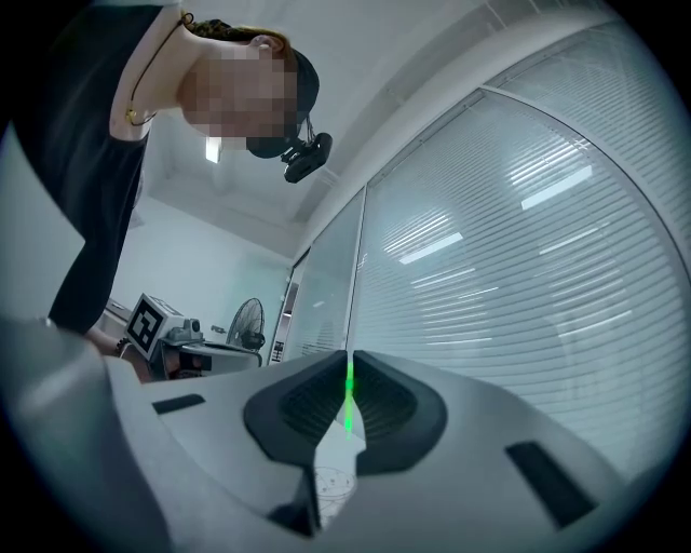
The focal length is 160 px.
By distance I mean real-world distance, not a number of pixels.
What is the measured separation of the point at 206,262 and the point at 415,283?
9.260 ft

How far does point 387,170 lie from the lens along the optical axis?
109.3 centimetres

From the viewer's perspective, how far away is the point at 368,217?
3.423ft

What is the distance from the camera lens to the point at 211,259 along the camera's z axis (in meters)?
2.096

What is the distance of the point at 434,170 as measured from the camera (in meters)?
0.651

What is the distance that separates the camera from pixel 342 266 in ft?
3.509

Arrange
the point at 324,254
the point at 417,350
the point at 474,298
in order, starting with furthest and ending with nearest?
the point at 324,254, the point at 417,350, the point at 474,298

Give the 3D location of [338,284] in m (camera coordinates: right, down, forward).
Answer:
(-0.053, 0.063, 1.030)

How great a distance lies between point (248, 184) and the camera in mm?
2531

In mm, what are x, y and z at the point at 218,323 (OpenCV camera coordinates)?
(-1800, 687, 1899)

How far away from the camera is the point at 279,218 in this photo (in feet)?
9.907

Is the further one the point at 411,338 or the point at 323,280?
the point at 323,280

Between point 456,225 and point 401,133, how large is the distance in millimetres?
1177

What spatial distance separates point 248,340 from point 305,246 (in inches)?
59.52

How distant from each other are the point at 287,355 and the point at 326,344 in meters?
0.751

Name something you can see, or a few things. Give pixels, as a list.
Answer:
- glass wall [517,248]
- star stick [350,389]

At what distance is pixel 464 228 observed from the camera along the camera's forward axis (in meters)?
0.449

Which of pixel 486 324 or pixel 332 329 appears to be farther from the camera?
pixel 332 329
